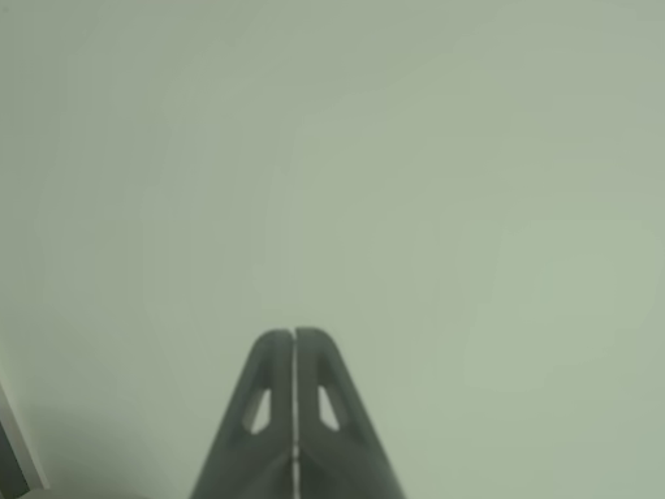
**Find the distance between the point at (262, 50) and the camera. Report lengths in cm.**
61.8

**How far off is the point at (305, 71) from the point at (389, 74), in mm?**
81

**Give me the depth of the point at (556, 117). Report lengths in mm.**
641

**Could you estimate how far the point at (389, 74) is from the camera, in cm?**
62.8

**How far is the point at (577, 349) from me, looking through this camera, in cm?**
76.4

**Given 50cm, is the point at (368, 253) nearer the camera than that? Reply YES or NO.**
NO

